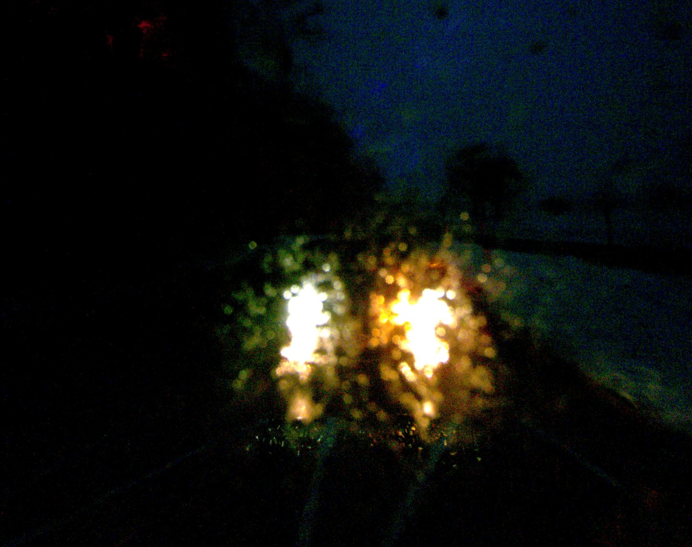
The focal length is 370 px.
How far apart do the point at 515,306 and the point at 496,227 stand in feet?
101

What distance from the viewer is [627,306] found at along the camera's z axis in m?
5.91

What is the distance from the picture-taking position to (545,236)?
1047 inches

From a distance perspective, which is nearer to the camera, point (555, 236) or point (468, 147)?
point (555, 236)

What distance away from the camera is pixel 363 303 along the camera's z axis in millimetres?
3881

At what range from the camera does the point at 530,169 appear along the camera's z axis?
25.4 metres

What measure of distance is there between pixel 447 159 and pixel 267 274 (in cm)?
4557

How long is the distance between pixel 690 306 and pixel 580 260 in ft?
26.3

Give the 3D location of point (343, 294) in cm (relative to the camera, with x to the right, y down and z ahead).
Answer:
(-4, 23, 423)

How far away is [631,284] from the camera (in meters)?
7.55

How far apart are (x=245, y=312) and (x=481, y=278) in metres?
5.65

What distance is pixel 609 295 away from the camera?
6.50m

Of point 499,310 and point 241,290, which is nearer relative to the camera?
point 499,310

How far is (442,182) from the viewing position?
52004mm

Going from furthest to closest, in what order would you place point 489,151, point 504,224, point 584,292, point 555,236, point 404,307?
1. point 489,151
2. point 504,224
3. point 555,236
4. point 584,292
5. point 404,307

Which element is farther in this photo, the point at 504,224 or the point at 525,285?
the point at 504,224

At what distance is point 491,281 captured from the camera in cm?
882

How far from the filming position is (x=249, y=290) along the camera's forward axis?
9661mm

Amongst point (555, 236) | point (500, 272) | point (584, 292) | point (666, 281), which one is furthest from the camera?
point (555, 236)

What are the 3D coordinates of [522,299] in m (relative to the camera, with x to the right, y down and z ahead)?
(3.23, 0.45, 7.05)

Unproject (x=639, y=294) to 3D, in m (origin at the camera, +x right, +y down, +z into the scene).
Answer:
(4.91, 0.33, 6.51)

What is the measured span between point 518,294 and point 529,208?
21.9 m

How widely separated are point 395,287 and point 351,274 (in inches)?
69.5
